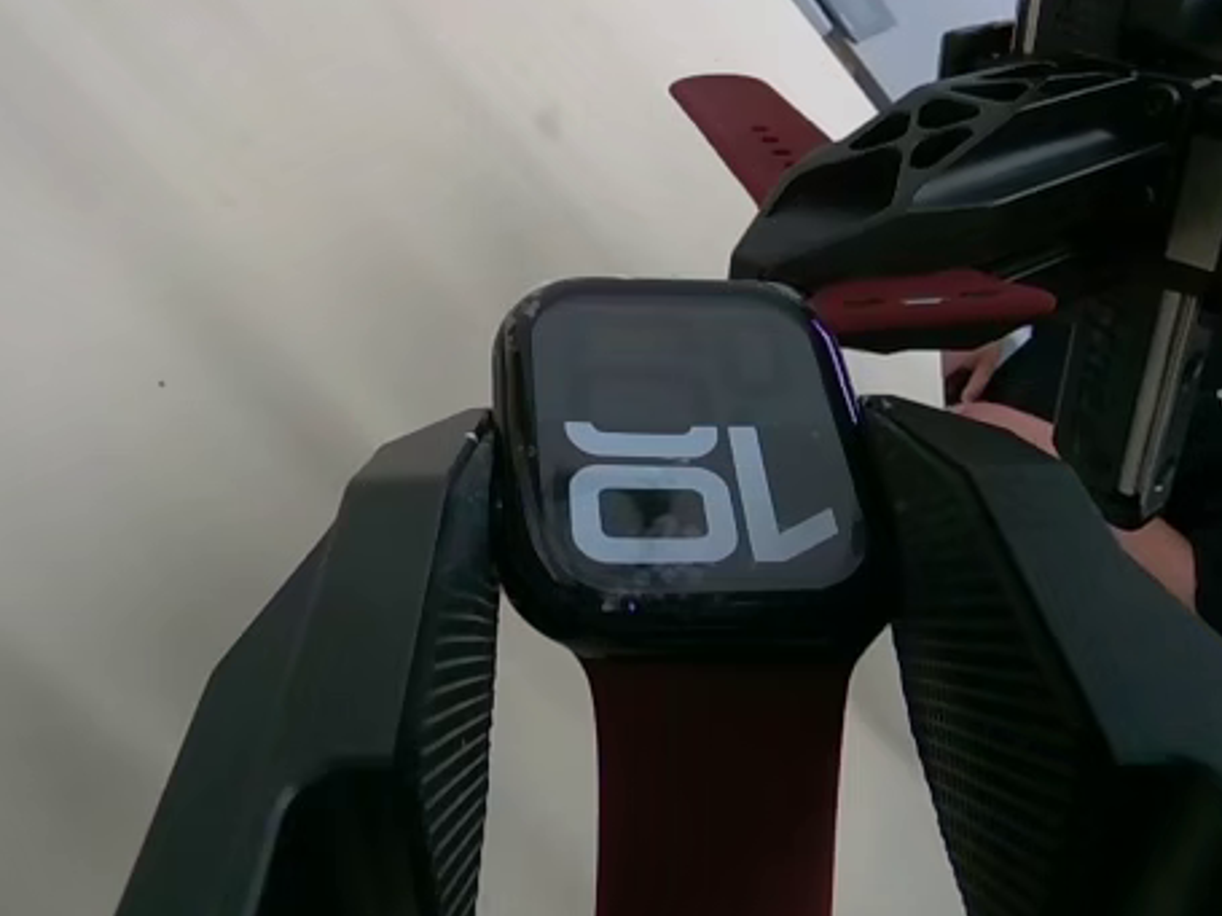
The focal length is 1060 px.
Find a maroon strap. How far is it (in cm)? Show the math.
Pixel: (718, 753)
Endpoints: (600, 820), (833, 820)
Size in pixels = 833 − 600 = 233 px
Physical size ≈ 1.9 cm
Distance = focal length × physical size ÷ size in pixels = 1060 × 1.9 ÷ 233 = 8.6 cm
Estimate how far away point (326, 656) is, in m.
0.064
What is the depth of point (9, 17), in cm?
17.8
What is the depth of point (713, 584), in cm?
8.3
